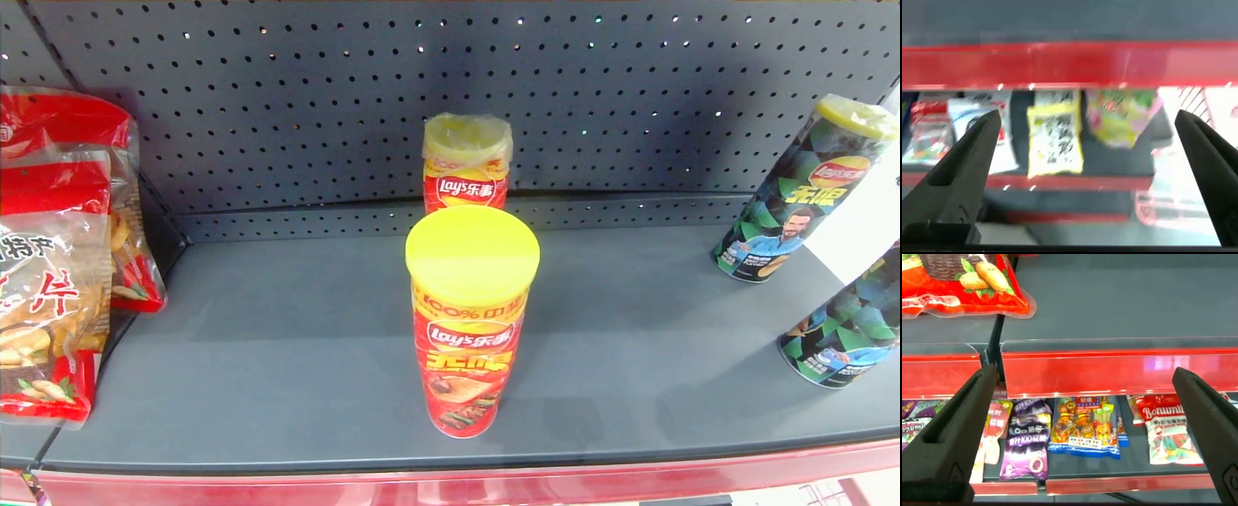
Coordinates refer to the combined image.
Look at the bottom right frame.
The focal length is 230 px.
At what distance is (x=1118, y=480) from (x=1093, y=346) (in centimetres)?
38.3

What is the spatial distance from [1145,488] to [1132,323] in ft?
1.352

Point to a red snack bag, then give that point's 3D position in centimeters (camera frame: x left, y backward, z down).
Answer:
[929, 282], at (11.9, -19.5, -8.3)

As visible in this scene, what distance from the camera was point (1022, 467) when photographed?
47.2cm

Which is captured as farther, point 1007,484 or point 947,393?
point 1007,484

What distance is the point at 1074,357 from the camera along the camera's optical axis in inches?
6.74

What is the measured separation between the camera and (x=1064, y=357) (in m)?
0.171

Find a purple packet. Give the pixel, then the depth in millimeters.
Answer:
(1029, 440), 502 millimeters

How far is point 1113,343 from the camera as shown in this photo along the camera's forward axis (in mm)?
175

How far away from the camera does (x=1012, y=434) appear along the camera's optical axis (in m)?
0.516

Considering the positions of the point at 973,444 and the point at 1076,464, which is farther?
the point at 1076,464

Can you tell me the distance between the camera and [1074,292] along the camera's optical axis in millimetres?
224

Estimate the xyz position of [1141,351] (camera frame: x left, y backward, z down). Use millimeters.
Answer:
(-54, -176, -22)

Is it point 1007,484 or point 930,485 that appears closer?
point 930,485

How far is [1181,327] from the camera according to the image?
0.614ft

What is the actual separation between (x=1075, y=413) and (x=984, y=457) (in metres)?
0.219

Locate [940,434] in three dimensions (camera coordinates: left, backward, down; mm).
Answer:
(46, -81, 19)

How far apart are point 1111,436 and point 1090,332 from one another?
0.353 m

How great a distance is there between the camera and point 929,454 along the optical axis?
0.235 ft
